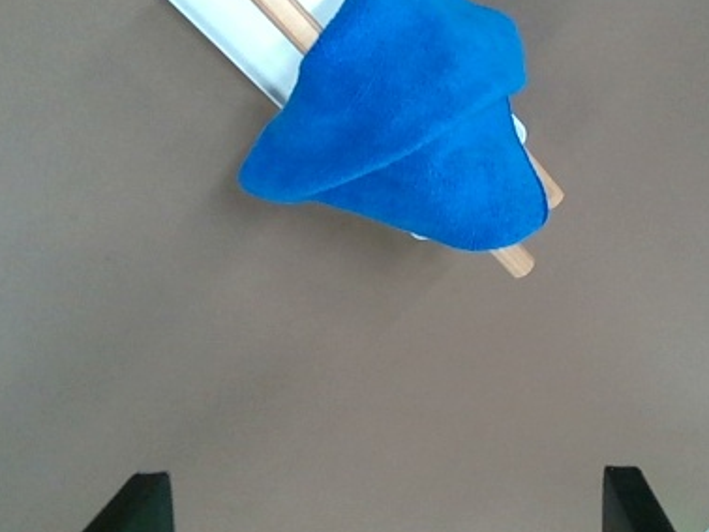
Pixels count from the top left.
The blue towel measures 5.4 in across.
